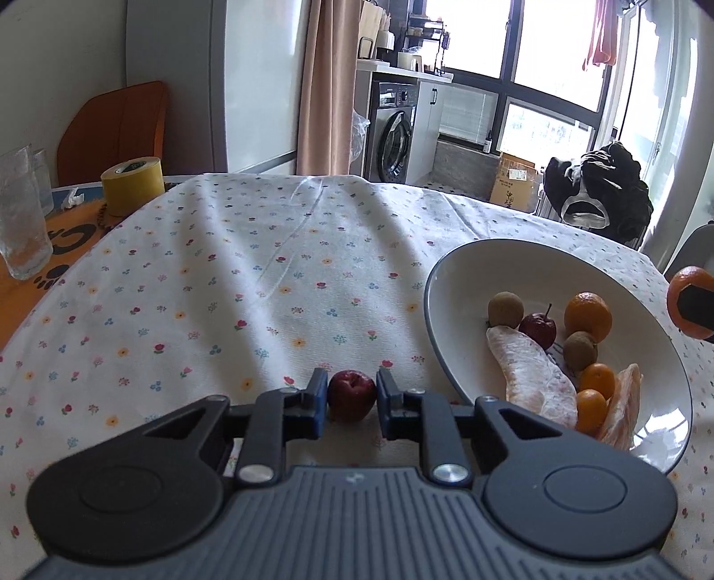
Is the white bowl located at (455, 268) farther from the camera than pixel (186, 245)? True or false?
False.
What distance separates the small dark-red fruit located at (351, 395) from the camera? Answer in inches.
Around 5.3in.
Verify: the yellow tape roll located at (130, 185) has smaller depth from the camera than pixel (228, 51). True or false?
True.
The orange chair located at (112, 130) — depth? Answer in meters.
Around 0.693m.
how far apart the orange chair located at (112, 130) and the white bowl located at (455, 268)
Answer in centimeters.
Around 103.6cm.
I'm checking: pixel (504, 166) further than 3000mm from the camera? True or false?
False.
